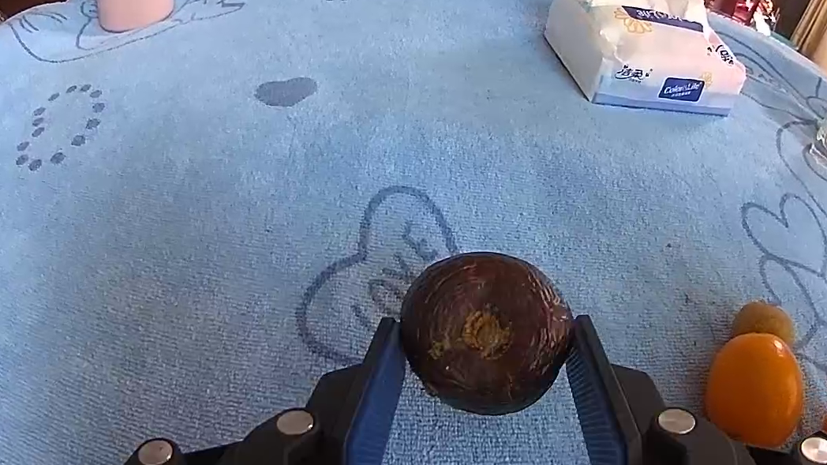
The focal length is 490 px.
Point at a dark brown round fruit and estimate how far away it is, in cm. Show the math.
Location: (488, 327)
Opposite edges: (407, 293), (558, 368)
Apparent size = √((558 − 407)² + (368 − 293)²) = 169 px
Real size ≈ 4.0 cm
Depth = focal length × real size / apparent size = 490 × 4.0 / 169 = 11.6 cm
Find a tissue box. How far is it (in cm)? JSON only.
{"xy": [628, 56], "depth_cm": 27.0}
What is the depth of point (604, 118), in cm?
27.4
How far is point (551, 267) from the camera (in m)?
0.188
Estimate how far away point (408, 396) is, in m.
0.138
